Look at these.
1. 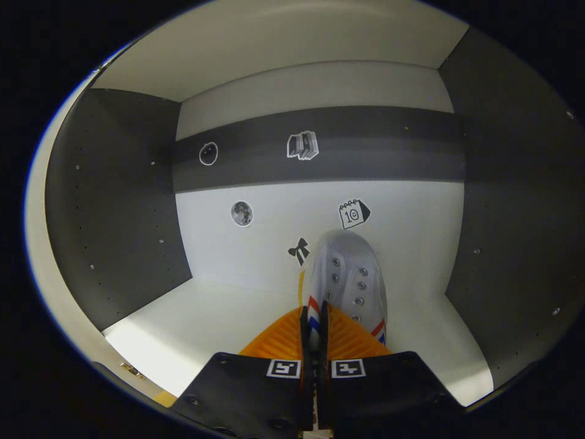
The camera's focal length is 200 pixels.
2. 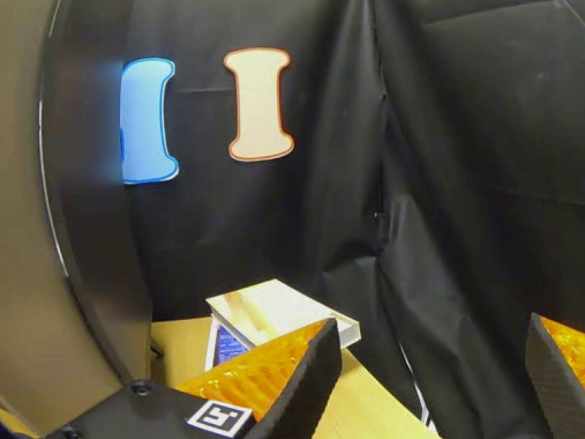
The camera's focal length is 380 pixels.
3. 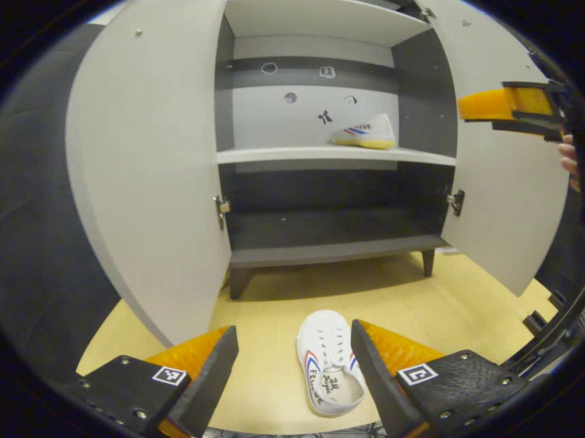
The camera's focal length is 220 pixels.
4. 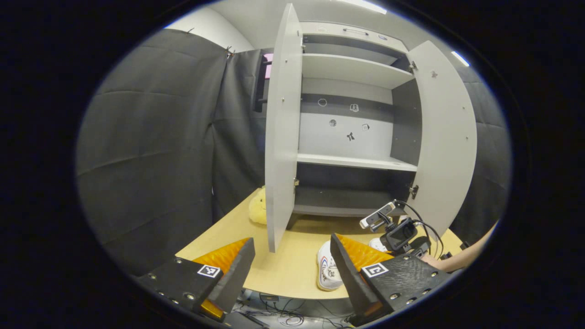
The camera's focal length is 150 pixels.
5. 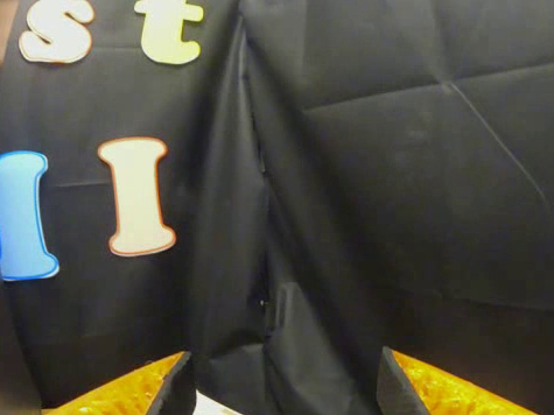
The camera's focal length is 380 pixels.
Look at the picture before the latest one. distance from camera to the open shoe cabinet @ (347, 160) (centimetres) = 44.8
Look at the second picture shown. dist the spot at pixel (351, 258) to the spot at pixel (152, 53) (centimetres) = 78.6
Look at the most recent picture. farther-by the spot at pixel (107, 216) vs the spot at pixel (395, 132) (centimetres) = 20.8
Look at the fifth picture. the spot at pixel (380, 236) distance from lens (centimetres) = 62.5
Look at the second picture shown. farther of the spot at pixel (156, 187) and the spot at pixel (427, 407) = spot at pixel (427, 407)
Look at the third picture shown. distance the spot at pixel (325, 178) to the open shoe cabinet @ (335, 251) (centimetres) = 29.2
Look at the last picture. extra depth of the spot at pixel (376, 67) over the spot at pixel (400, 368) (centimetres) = 46.5
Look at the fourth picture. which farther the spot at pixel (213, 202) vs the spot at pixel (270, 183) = spot at pixel (213, 202)
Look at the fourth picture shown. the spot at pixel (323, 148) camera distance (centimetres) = 72.7
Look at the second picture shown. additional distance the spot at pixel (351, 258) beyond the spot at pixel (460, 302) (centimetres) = 19.5
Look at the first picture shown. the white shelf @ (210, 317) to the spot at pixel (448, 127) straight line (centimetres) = 47.6
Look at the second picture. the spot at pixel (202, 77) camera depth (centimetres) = 79.0
